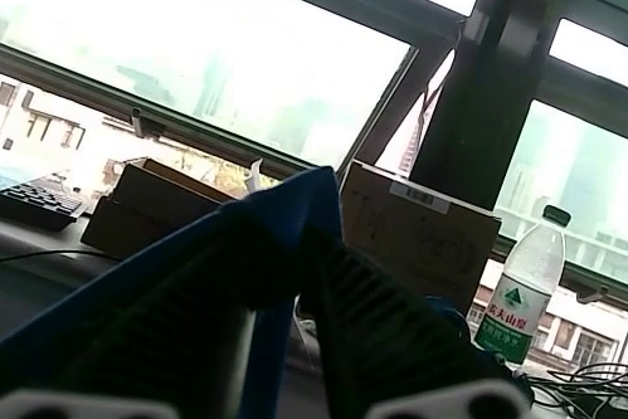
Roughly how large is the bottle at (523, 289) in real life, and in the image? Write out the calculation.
Physical size ≈ 19.6 cm
Endpoints: (497, 350), (560, 209)
Size in the image = √((560 - 497)² + (350 - 209)²) = 154 px
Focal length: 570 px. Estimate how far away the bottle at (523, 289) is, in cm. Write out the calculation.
Depth = focal length · physical size / size in the image = 570 · 19.6 / 154 = 72.5 cm
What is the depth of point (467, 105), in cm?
81.3
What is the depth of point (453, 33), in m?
0.86
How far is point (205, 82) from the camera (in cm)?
103.7
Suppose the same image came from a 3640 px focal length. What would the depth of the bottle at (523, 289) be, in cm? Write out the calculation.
Depth = focal length · physical size / size in the image = 3640 · 19.6 / 154 = 463.3 cm
